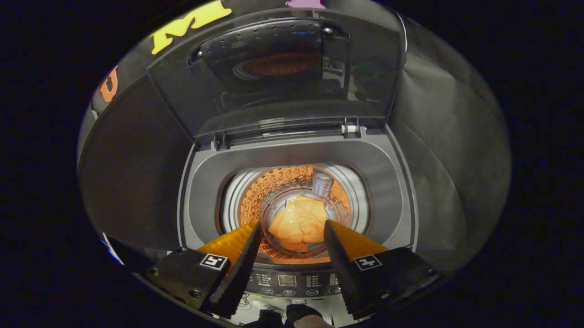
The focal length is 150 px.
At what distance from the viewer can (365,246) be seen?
90 millimetres

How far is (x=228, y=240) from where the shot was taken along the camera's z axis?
0.098 m

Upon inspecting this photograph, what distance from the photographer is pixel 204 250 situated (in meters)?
0.076

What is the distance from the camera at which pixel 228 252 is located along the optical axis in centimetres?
8.2

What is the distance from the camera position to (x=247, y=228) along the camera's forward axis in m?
0.124

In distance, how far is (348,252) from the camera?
84mm

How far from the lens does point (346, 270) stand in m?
0.064

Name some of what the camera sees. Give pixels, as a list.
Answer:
- washing machine [296, 155]
- drum [260, 196]
- orange clothes [299, 223]

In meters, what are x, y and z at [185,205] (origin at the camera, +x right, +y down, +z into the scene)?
(-0.189, 0.070, 0.196)

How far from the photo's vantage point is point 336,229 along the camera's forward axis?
0.122m
